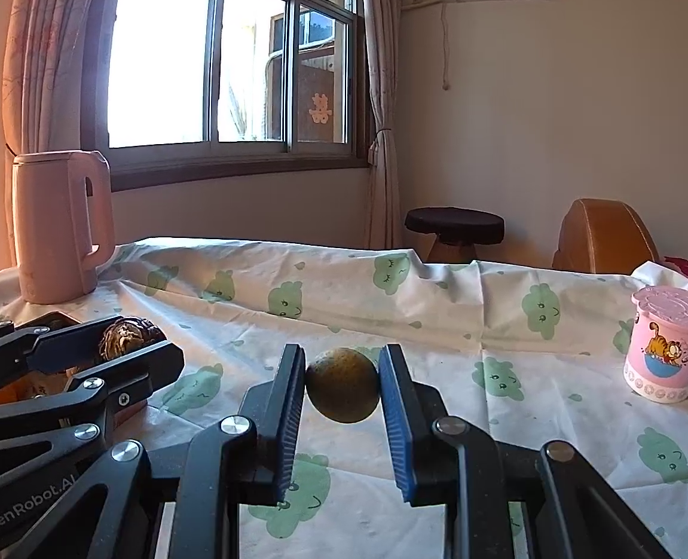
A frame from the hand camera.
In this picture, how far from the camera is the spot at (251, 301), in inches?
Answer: 16.8 in.
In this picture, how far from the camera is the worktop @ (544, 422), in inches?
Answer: 9.3 in.
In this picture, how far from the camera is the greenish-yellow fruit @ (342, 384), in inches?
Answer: 4.5 in.
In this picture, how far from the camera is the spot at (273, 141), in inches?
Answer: 69.7 in.
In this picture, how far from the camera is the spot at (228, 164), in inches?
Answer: 58.5 in.
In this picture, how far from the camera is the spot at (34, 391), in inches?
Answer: 9.0 in.
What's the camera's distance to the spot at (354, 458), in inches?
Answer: 8.5 in.
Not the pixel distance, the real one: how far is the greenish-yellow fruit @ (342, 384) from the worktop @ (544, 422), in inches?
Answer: 8.2 in.
